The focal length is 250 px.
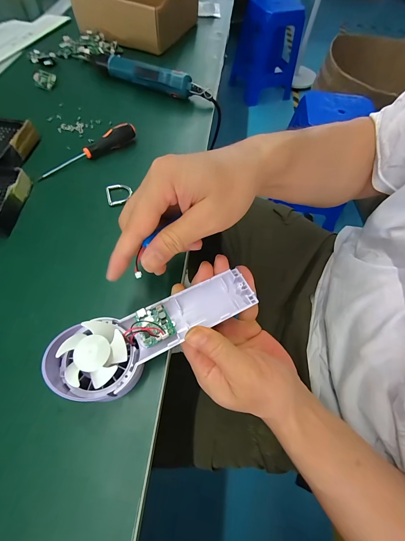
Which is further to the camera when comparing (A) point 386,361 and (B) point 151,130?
(B) point 151,130

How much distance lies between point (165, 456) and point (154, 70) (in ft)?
2.070

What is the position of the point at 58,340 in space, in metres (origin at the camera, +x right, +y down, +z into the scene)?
(-0.110, 0.054, 0.189)

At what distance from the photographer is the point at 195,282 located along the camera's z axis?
0.231 metres

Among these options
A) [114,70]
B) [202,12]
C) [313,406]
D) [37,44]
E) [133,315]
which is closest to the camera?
[133,315]

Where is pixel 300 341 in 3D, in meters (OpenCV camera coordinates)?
(0.139, 0.101, 0.351)

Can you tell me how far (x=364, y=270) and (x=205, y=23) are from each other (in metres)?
0.717

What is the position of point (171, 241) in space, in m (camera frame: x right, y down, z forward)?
(-0.024, -0.023, 0.193)

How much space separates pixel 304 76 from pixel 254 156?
2.529m

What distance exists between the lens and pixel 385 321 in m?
0.271

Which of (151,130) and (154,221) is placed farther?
(151,130)

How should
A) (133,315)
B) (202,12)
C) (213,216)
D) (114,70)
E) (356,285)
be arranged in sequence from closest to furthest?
(213,216)
(133,315)
(356,285)
(114,70)
(202,12)

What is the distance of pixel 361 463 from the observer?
22.2 centimetres

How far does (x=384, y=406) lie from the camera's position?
10.61 inches

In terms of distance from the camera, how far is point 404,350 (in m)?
0.252

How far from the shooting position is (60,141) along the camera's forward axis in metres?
0.370

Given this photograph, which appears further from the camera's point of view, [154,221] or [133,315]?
[133,315]

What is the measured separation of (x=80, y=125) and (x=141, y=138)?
9.4 cm

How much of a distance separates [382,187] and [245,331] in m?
0.247

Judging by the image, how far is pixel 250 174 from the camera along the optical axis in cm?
19.3

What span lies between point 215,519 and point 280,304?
756 millimetres

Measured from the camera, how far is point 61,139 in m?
0.371

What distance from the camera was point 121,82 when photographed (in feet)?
1.463
